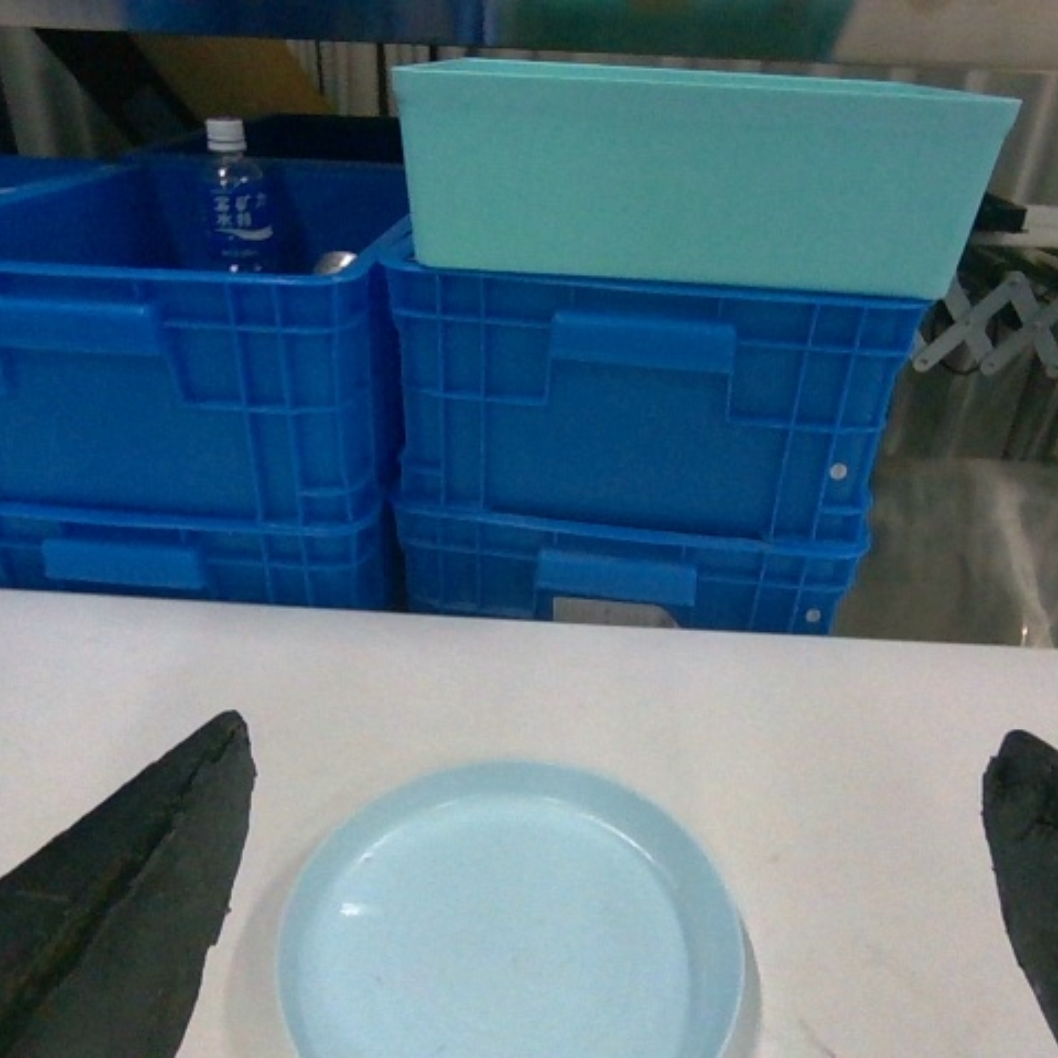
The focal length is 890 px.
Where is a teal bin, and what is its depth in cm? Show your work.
Location: (688, 164)
Endpoints: (405, 158), (981, 196)
Span in pixels = sqrt((981 - 405)**2 + (196 - 158)**2) = 577 px
Real span ~ 30.1 cm
Distance = focal length * real span / span in pixels = 890 * 30.1 / 577 = 46.4 cm
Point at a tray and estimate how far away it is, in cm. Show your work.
Location: (512, 926)
Endpoints: (285, 910), (735, 910)
Span in pixels = 735 - 285 = 450 px
Real span ~ 18.6 cm
Distance = focal length * real span / span in pixels = 890 * 18.6 / 450 = 36.8 cm
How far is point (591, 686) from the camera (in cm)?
51.5
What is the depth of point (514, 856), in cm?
40.4
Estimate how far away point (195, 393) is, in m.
0.51
